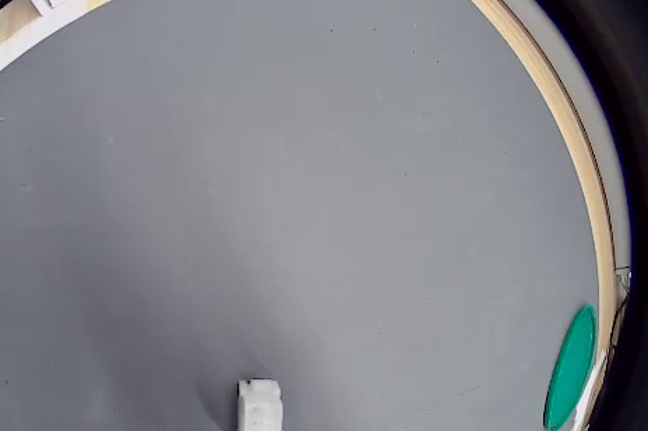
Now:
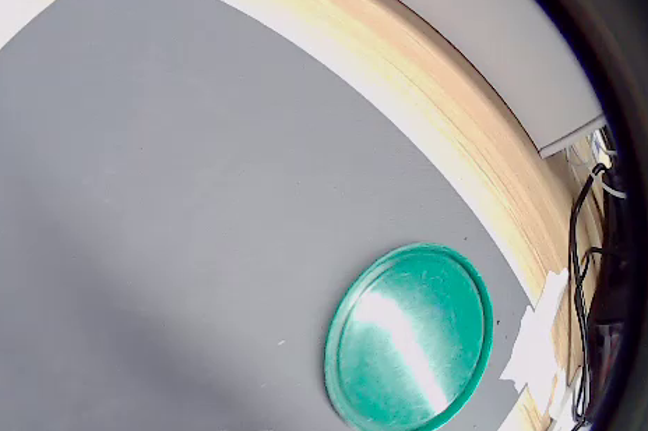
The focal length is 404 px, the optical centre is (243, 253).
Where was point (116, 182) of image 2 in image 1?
[509, 182]
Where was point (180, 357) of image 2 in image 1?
[517, 350]
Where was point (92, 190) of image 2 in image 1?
[495, 177]
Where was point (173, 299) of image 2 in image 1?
[527, 300]
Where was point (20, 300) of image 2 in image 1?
[411, 253]
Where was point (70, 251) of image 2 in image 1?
[477, 225]
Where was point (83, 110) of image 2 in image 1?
[477, 95]
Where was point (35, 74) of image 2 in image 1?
[408, 14]
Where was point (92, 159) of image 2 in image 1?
[493, 149]
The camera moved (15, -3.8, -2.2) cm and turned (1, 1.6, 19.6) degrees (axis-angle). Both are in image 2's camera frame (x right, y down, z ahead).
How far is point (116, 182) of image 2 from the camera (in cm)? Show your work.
In image 1: (509, 182)
Lens distortion: too large to triangulate
Depth by eye: about 15.5 cm
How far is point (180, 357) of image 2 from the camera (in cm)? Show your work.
In image 1: (517, 350)
Lens distortion: too large to triangulate
Depth by eye: about 14.7 cm
